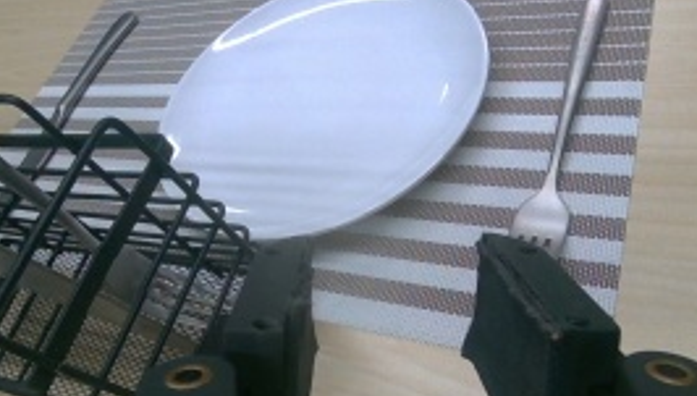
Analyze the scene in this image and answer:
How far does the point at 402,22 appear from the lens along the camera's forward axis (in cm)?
35.2

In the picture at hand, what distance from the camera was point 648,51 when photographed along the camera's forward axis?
29.1cm

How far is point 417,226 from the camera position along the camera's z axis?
276mm

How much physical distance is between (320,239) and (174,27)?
0.852 feet

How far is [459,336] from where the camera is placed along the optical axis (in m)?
0.238

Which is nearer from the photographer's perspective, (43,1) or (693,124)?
(693,124)

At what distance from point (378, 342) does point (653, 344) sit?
0.109m

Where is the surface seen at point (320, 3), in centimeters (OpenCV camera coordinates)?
(-1.8, -12.7, 38.5)

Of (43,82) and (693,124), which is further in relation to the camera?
(43,82)

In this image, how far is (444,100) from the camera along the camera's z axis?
0.305 meters

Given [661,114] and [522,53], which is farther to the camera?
[522,53]

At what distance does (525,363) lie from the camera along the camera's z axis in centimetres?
7.7

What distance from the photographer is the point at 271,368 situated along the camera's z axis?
74 mm

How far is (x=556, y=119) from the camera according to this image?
0.285 m

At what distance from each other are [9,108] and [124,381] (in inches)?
12.21

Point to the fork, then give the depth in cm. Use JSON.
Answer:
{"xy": [564, 119], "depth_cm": 27.8}

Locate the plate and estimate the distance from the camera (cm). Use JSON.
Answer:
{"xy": [339, 95], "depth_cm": 33.9}

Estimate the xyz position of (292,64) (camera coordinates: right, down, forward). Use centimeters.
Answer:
(-3.6, -8.5, 37.1)

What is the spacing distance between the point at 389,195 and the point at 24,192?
15.2 centimetres
